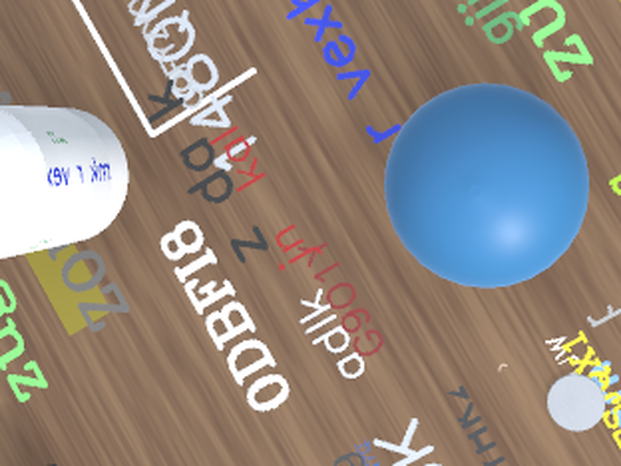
1. Could you tell me how far apart the point at (200, 116) and the ball seen at (486, 186) really are?
0.13 m
2. The coin seen at (576, 403) or the ball seen at (486, 186): which one is farther away from the camera?
the coin
3. Depth estimate for the point at (200, 116), please.
0.43 m
4. What depth would a depth sensor at the camera report for the point at (241, 405)?
0.43 m
5. Depth to the point at (440, 397), please.
0.41 m
